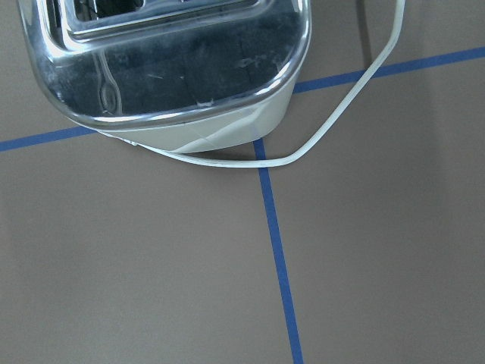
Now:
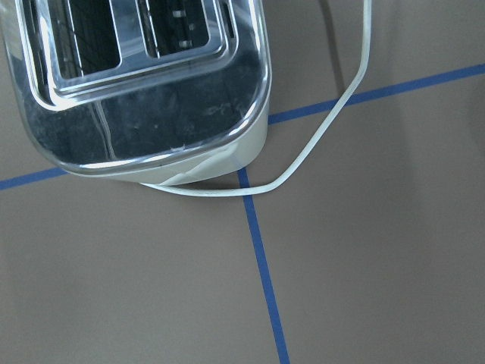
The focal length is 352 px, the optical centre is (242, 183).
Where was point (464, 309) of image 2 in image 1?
[481, 296]
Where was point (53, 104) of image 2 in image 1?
[66, 48]
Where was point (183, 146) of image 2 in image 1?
[211, 101]
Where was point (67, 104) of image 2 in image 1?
[81, 49]
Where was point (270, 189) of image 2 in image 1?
[287, 162]
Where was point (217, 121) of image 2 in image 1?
[249, 75]
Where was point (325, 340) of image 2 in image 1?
[336, 321]
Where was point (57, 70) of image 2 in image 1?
[73, 11]
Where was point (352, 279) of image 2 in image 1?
[368, 260]
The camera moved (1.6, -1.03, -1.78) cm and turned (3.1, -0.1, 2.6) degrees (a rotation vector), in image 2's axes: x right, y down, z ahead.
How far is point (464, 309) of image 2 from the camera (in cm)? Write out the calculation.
Same point in image 1: (481, 296)
Lens distortion: small
Without the rotation = (481, 296) rotated by (-3.1, 0.1, -2.6) degrees = (492, 306)
Shift in x = 492 − 464 = 28 px
Pixels from centre = 492 − 242 = 250 px
Depth = (focal length × move right − pixels from centre × move ahead) ÷ shift = (352 × 1.6 − 250 × (-1.78)) ÷ 28 = (563.2 − (-445)) ÷ 28 = 1008.2 ÷ 28 = 36.0 cm
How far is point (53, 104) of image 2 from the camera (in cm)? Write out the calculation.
Same point in image 1: (66, 48)
Lens distortion: small
Without the rotation = (66, 48) rotated by (-3.1, 0.1, -2.6) degrees = (65, 77)
Shift in y = 77 − 104 = -27 px
Pixels from centre = 77 − 183 = -106 px
Depth = (focal length × move down − pixels from centre × move ahead) ÷ shift = (352 × (-1.03) − (-106) × (-1.78)) ÷ (-27) = (-362.56 − 188.68) ÷ (-27) = -551.24 ÷ (-27) = 20.4 cm
